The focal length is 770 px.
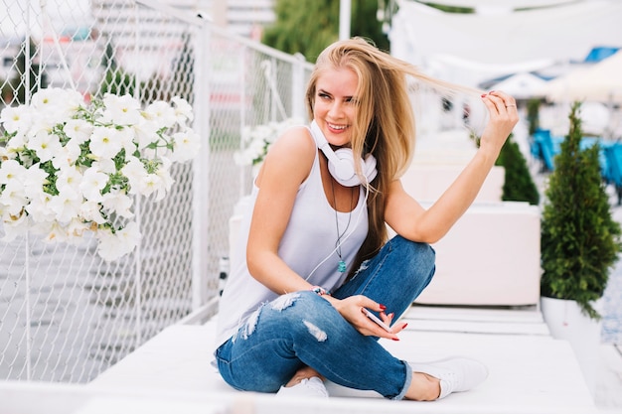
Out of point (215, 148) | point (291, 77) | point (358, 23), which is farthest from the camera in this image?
point (358, 23)

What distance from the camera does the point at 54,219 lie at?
1.97 meters

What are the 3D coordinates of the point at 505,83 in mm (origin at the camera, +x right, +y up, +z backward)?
(7347, 4660, -29156)

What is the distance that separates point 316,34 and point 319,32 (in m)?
0.09

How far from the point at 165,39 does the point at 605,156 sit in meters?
8.91

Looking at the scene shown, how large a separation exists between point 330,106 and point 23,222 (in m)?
0.96

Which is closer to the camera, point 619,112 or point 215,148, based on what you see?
point 215,148

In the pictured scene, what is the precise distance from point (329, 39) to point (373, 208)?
17.9 m

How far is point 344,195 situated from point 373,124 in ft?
0.83

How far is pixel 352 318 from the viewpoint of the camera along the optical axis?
2.07 m

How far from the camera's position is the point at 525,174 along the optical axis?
6770 millimetres

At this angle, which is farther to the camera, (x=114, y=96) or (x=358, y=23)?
(x=358, y=23)

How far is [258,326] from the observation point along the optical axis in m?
2.13

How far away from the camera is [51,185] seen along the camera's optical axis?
6.35 feet

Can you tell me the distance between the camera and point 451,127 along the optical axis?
29.3 m

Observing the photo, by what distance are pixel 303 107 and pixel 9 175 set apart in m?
6.60

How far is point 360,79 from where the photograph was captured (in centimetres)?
235

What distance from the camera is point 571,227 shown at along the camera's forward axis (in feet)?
12.7

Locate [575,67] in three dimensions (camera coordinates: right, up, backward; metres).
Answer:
(11.59, 6.13, -33.75)

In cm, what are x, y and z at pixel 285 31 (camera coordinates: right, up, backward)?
(-70, 488, -2139)

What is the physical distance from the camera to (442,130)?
25281 mm

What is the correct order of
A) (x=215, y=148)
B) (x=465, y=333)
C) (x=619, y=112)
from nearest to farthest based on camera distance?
(x=465, y=333) → (x=215, y=148) → (x=619, y=112)

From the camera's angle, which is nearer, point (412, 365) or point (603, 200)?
point (412, 365)
